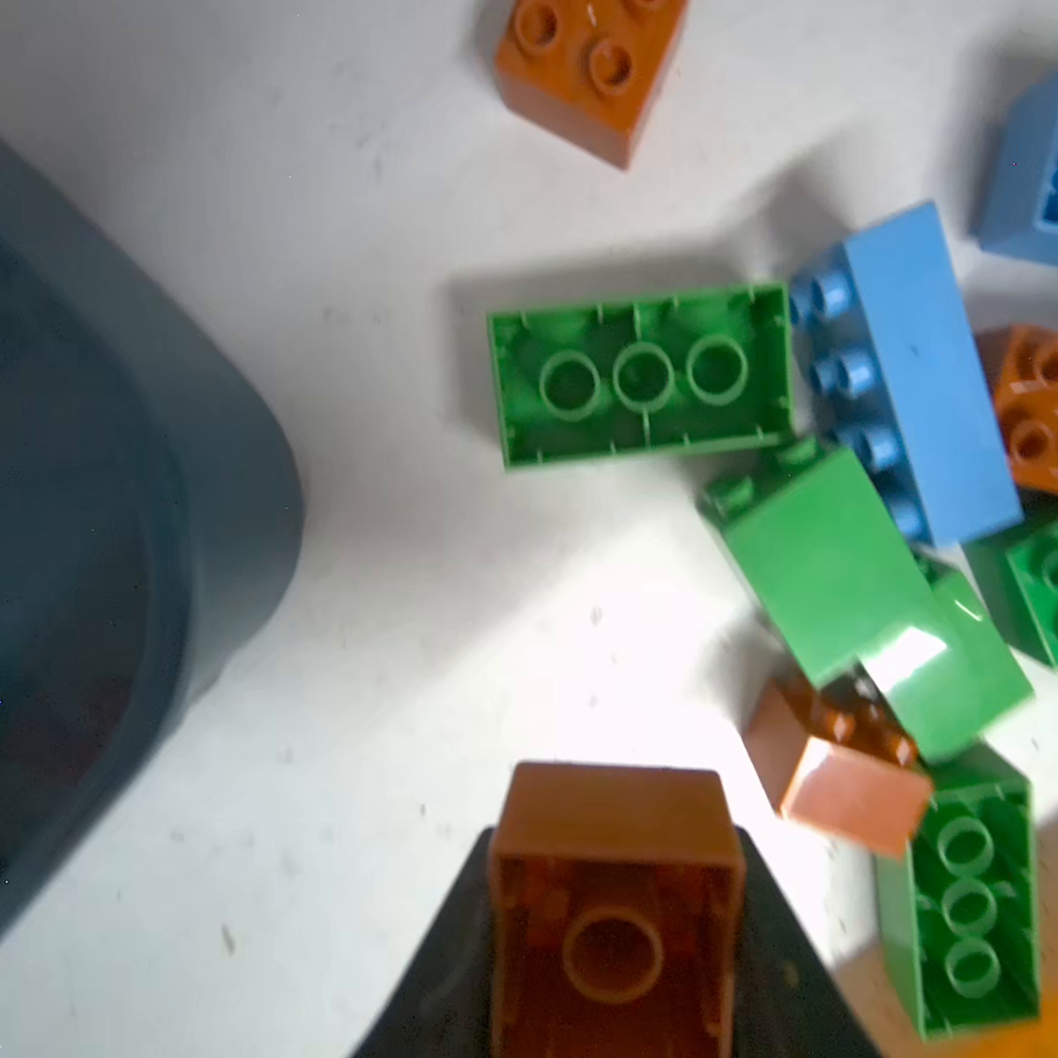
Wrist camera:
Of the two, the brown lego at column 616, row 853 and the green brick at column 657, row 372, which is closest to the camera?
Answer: The brown lego.
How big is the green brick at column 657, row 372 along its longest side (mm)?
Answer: 64 mm.
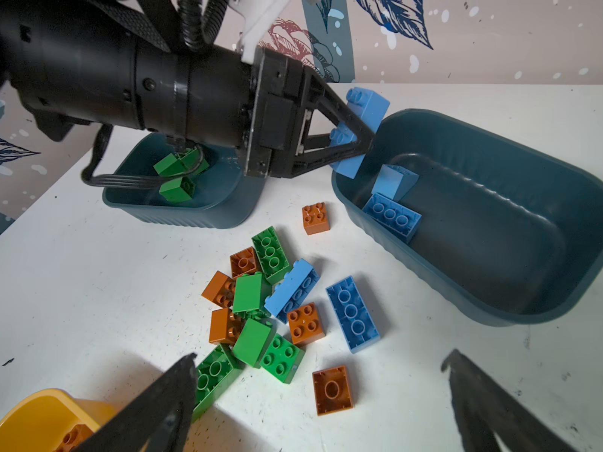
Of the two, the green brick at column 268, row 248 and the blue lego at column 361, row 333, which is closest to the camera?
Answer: The blue lego.
